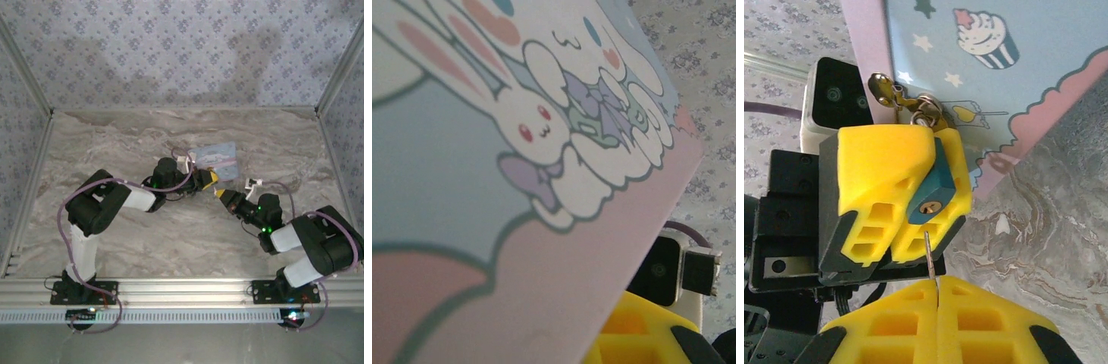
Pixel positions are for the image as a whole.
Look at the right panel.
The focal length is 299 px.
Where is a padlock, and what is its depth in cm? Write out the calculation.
Location: (940, 185)
Endpoints: (922, 180), (954, 193)
Size in pixels = √((954 − 922)² + (193 − 180)²) = 35 px
Actual size ≈ 1.1 cm
Depth = focal length × actual size / size in pixels = 299 × 1.1 / 35 = 9.4 cm
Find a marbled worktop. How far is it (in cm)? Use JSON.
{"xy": [1085, 251], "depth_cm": 16.3}
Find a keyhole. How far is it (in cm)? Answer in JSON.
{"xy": [931, 206], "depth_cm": 9.9}
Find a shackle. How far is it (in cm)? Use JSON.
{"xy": [924, 112], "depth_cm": 10.8}
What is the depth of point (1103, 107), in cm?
17.1
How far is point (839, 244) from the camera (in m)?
0.106
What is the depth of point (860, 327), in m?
0.065
